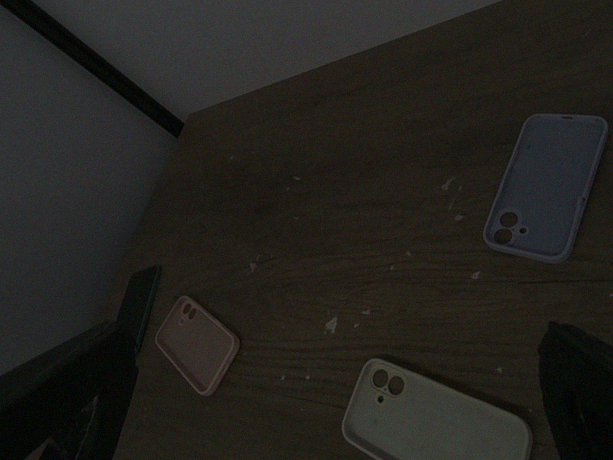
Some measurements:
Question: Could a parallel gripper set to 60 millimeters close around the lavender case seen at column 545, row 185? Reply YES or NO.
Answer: NO

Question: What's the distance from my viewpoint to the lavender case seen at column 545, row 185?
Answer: Maybe 406 millimeters.

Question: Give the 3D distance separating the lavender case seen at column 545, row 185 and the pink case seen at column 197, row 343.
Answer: Straight line: 454 millimeters.

